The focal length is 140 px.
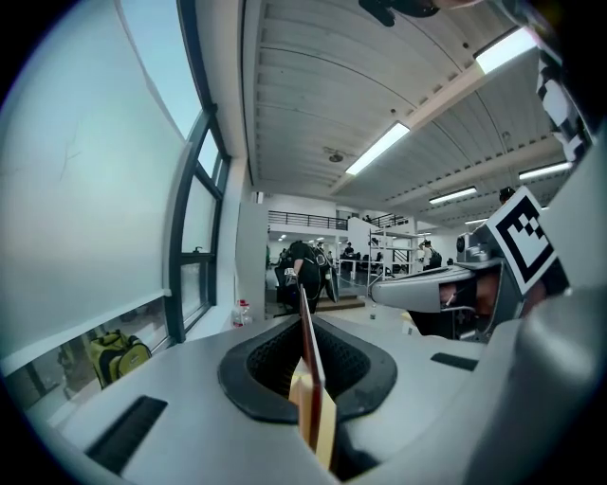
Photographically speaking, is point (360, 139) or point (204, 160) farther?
point (360, 139)

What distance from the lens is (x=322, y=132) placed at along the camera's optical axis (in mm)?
1675

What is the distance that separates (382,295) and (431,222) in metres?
5.698

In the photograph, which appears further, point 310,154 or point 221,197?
point 310,154

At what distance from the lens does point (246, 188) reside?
2.243 m

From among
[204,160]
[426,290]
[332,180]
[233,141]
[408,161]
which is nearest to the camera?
[426,290]

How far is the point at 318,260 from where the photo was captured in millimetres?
1631

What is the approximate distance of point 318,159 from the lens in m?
2.326

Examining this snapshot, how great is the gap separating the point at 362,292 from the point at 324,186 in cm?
300.2

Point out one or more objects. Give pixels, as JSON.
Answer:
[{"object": "card stand", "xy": [305, 350]}]

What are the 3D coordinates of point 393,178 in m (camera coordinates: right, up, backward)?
(1.952, 1.471, -2.604)

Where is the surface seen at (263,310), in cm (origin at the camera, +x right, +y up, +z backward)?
(-53.2, -87.0, -183.0)

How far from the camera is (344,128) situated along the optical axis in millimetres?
1562

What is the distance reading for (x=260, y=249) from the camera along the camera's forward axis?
6.215ft

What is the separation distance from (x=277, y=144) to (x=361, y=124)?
1.276 m

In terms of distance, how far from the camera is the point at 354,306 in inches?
112.56

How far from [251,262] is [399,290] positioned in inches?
74.82

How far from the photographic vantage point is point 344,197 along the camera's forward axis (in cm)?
355.5
